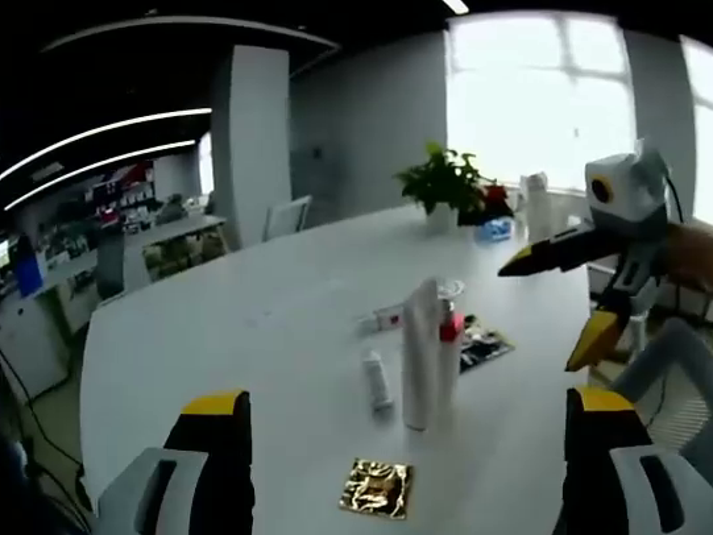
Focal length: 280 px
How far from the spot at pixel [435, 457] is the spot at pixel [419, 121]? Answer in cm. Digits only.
267.7
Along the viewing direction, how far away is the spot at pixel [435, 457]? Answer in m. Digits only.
0.235
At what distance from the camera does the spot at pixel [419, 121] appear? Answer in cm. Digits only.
234.0
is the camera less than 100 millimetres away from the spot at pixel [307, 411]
no
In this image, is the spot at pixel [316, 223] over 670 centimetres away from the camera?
no
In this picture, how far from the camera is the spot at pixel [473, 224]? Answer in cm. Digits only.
119.6
